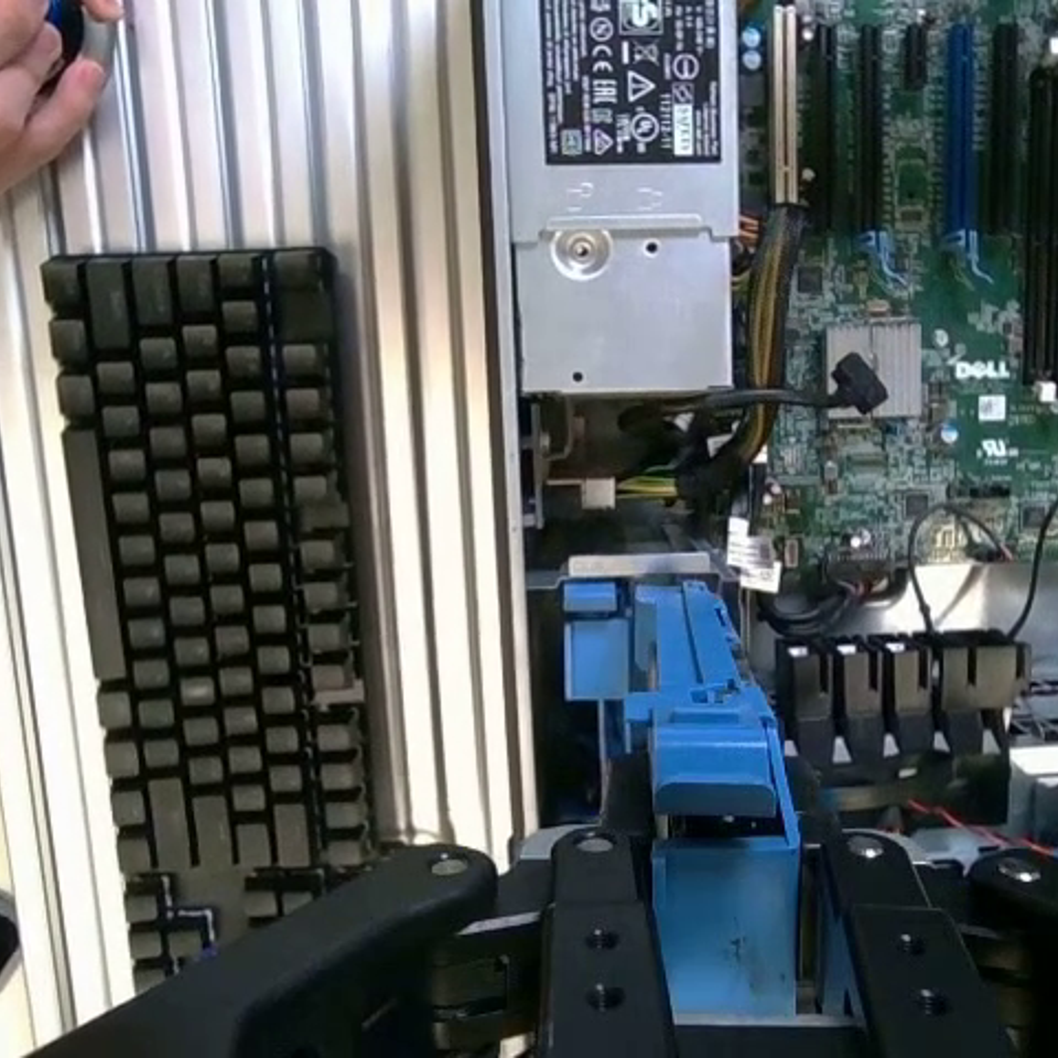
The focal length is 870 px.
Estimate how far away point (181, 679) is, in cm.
39.6
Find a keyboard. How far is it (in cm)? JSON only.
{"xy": [195, 386], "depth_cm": 37.7}
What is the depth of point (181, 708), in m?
0.40
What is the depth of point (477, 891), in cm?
9.9
